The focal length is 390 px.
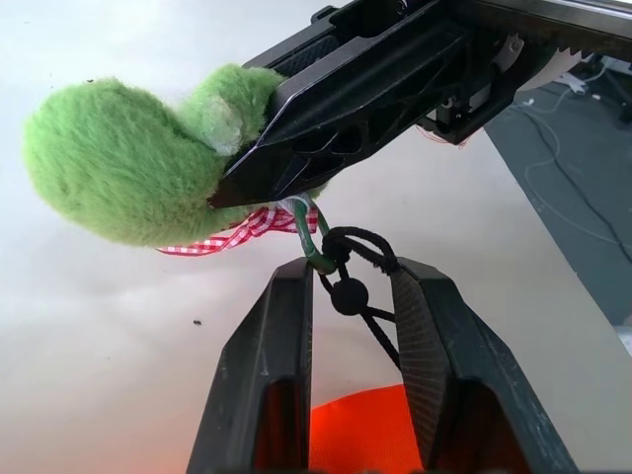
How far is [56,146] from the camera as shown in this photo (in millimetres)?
68

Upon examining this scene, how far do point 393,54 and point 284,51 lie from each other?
0.03 m

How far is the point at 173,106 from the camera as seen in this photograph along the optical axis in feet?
0.25

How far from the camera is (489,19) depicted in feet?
0.30

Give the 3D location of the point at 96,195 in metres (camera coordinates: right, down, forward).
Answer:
(-0.040, -0.008, 0.071)

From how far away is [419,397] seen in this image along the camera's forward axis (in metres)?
0.07

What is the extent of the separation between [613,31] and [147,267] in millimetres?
141

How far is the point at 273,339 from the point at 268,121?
0.04 m

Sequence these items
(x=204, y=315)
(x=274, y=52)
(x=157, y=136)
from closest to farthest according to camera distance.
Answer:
(x=157, y=136) → (x=274, y=52) → (x=204, y=315)

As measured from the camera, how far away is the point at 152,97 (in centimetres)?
7.4

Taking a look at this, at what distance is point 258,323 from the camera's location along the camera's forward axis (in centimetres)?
7.5

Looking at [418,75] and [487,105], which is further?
[487,105]

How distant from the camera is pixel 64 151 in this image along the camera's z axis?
0.07 metres

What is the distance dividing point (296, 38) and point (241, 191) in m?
0.05

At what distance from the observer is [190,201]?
7.7 centimetres

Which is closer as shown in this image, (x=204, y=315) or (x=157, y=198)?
(x=157, y=198)

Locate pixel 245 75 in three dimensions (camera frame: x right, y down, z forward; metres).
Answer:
(-0.014, -0.033, 0.079)
